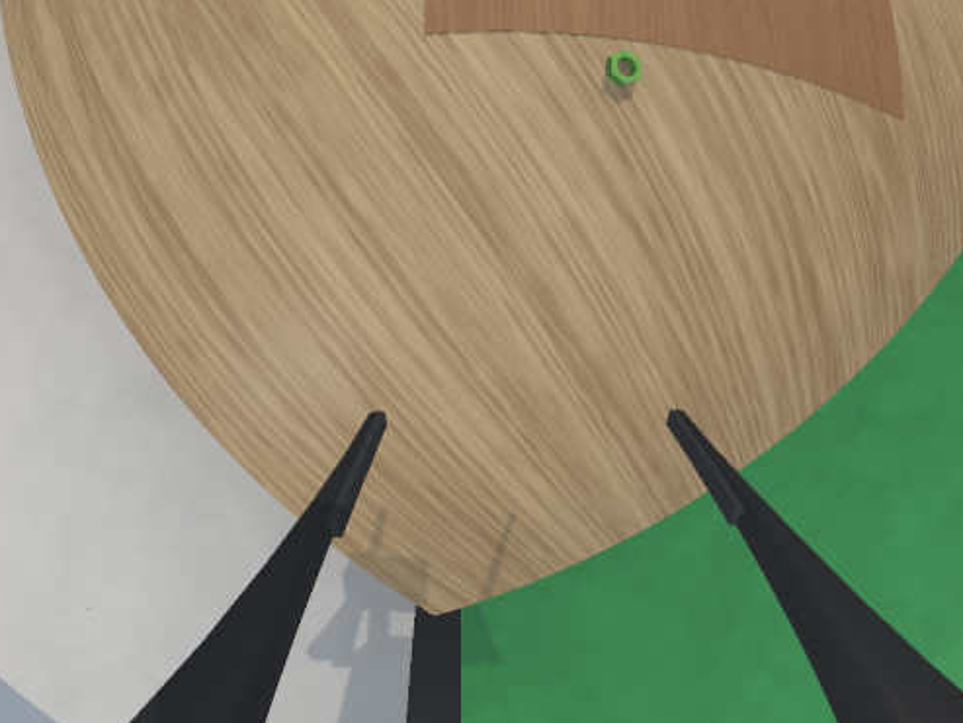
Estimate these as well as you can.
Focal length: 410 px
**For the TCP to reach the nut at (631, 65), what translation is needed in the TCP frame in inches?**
right by 2; up by 5; forward by 4

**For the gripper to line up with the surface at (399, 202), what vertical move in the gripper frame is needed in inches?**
up by 2

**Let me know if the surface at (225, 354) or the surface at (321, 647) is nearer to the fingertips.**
surface at (225, 354)

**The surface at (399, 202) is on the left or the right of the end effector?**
left

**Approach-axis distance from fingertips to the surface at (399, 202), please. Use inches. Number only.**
4

